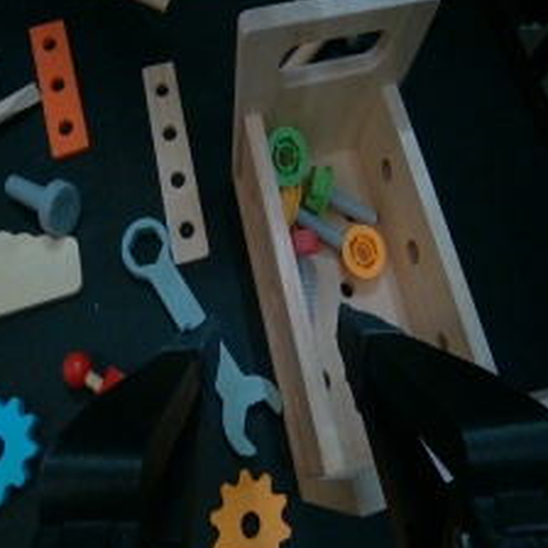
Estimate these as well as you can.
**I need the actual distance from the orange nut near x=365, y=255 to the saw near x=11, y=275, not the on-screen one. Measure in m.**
0.272m

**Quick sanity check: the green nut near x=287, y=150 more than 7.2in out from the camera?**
yes

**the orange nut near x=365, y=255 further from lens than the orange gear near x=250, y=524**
yes

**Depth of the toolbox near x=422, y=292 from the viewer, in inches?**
11.0in

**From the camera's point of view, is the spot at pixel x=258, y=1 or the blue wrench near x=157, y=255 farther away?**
the spot at pixel x=258, y=1

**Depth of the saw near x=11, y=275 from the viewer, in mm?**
282mm

